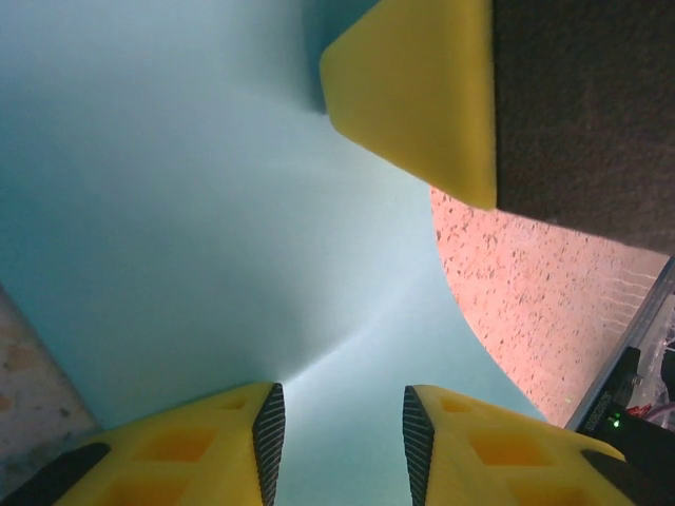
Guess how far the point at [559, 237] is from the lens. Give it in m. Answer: 0.20
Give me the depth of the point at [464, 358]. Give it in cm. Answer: 16
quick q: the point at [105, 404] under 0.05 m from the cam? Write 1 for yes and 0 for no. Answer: 0
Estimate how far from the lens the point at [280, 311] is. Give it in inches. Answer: 4
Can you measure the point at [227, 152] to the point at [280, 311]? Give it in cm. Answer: 4
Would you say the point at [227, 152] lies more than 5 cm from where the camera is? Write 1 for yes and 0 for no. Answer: 1
